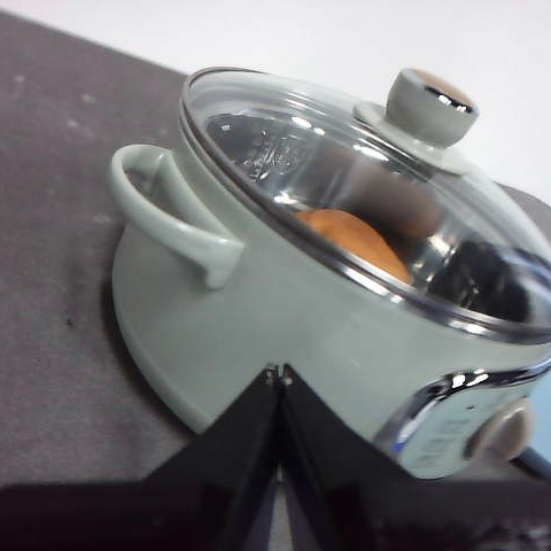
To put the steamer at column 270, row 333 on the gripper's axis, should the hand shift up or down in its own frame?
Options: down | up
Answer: down
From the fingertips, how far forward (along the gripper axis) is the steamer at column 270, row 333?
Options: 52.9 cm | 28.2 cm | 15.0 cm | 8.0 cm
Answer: 8.0 cm
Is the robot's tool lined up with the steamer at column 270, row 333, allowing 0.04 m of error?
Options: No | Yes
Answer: Yes
